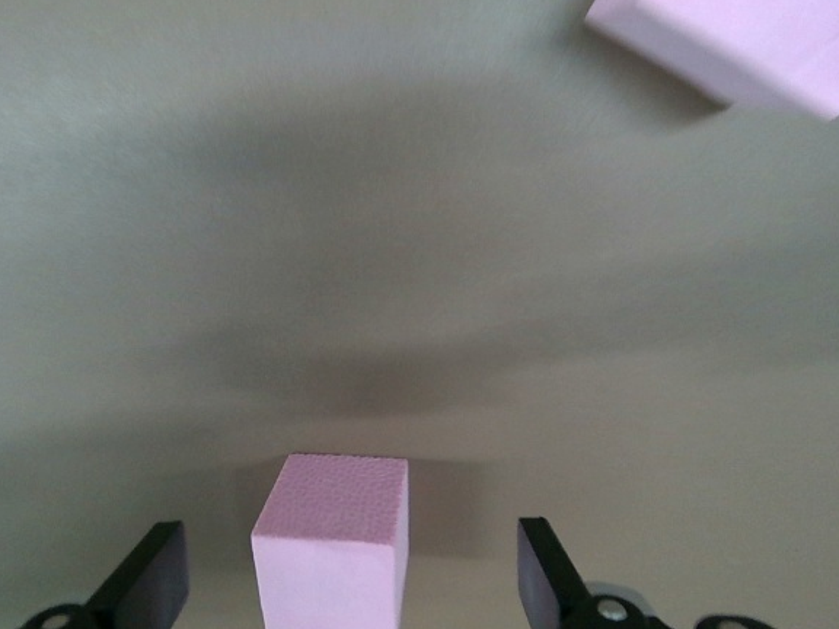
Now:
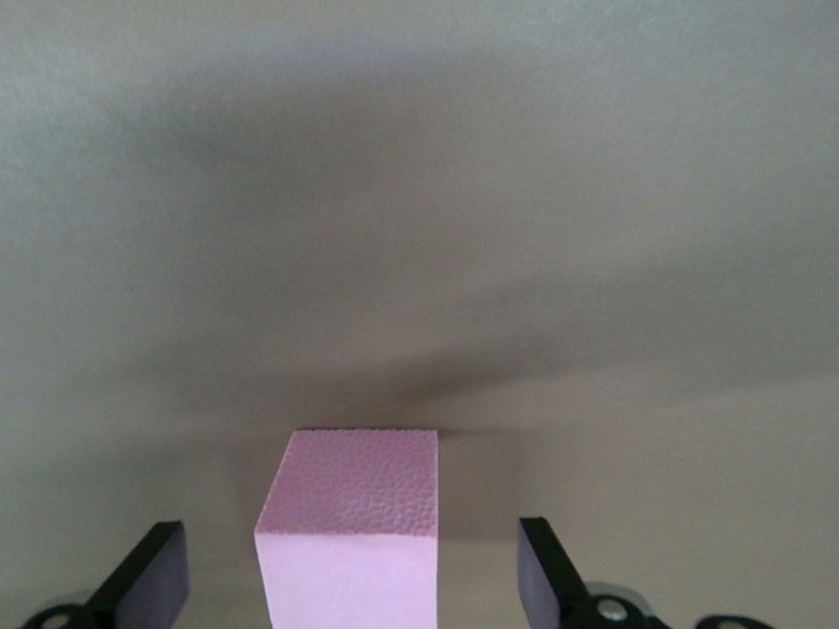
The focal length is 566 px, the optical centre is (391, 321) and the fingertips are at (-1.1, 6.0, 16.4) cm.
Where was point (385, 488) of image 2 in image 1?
[358, 505]
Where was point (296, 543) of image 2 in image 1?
[284, 546]
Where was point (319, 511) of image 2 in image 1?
[304, 521]
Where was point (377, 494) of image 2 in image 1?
[352, 509]
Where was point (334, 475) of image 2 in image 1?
[319, 492]
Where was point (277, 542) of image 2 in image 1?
[269, 544]
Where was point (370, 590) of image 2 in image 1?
[340, 585]
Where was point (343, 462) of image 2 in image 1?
[327, 482]
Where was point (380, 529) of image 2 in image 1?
[350, 537]
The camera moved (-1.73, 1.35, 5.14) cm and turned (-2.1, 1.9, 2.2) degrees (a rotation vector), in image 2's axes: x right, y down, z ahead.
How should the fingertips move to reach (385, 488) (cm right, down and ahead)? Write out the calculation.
In image 1: (358, 505)
Lens distortion: small
Without the rotation = (358, 505) rotated by (2.1, -1.9, -2.2) degrees = (346, 484)
Parallax in x = 346 - 385 = -39 px
Pixels from centre = 346 - 391 = -45 px
Depth = (focal length * move right - pixels from centre * move ahead) / parallax = (566 * (-1.73) - (-45) * 5.14) / (-39) = (-979.18 - (-231.3)) / (-39) = -747.88 / (-39) = 19.2 cm
Right of the camera = (x - centre x) * depth / focal length = (385 - 391) * 19.2 / 566 = -0.2 cm
Down from the camera = (y - centre y) * depth / focal length = (488 - 321) * 19.2 / 566 = 5.7 cm
From the fingertips = (right, down, depth) - fingertips = (-0.2, 5.7, 19.2) - (-1.1, 6.0, 16.4) = (0.9, -0.3, 2.8) cm
Would the fingertips close on that exact spot? no
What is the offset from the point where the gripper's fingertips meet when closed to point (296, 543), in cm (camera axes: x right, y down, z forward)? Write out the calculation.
In image 1: (284, 546)
Lens distortion: small
Without the rotation = (284, 546) rotated by (2.1, -1.9, -2.2) degrees = (274, 528)
Parallax in x = 274 - 296 = -22 px
Pixels from centre = 274 - 391 = -117 px
Depth = (focal length * move right - pixels from centre * move ahead) / parallax = (566 * (-1.73) - (-117) * 5.14) / (-22) = (-979.18 - (-601.38)) / (-22) = -377.8 / (-22) = 17.2 cm
Right of the camera = (x - centre x) * depth / focal length = (296 - 391) * 17.2 / 566 = -2.9 cm
Down from the camera = (y - centre y) * depth / focal length = (543 - 321) * 17.2 / 566 = 6.7 cm
From the fingertips = (right, down, depth) - fingertips = (-2.9, 6.7, 17.2) - (-1.1, 6.0, 16.4) = (-1.8, 0.7, 0.8) cm
Would the fingertips close on that exact spot? maybe
